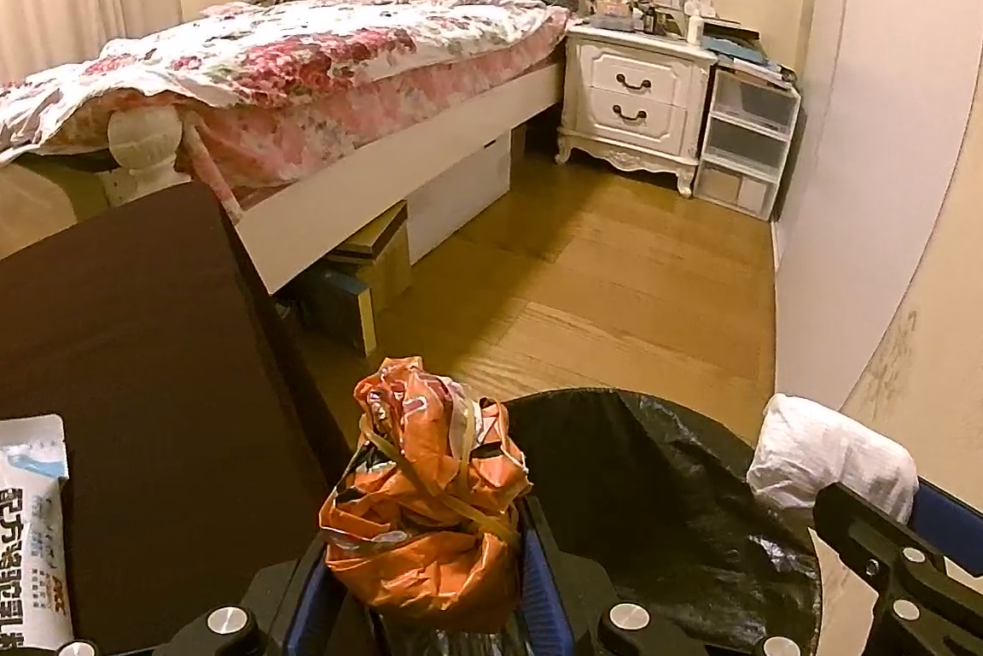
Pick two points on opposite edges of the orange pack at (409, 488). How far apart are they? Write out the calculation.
Physical span ~ 3.6 cm
Endpoints: (347, 470), (516, 519)
Span in the image = sqrt((516 - 347)**2 + (519 - 470)**2) = 176 px
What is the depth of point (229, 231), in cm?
29.8
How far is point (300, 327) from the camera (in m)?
1.082
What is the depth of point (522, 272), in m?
1.272
